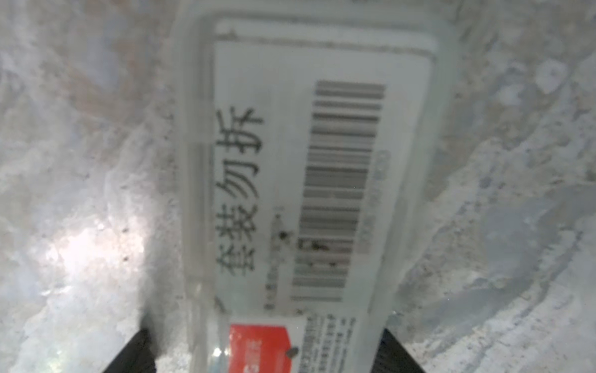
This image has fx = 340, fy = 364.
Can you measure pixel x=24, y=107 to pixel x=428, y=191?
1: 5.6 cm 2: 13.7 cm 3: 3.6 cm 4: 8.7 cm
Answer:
4
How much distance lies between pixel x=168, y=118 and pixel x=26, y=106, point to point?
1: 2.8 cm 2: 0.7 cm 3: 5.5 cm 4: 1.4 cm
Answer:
1
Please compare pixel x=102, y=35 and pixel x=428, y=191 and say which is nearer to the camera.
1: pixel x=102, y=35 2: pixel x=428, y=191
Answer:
1
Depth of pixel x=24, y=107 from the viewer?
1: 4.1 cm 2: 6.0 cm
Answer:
2
